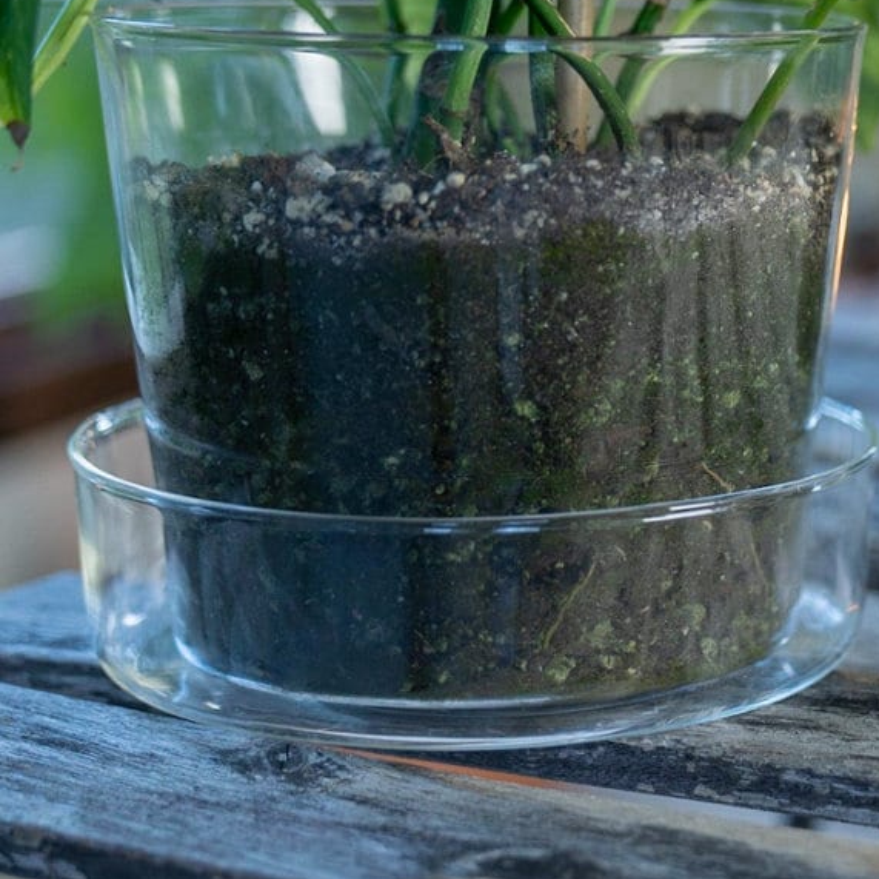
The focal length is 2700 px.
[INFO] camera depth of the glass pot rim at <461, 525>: 552 mm.
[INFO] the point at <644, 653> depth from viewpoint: 576 mm.
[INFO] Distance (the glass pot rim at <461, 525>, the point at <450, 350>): 37 mm.
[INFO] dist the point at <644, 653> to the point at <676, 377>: 61 mm.
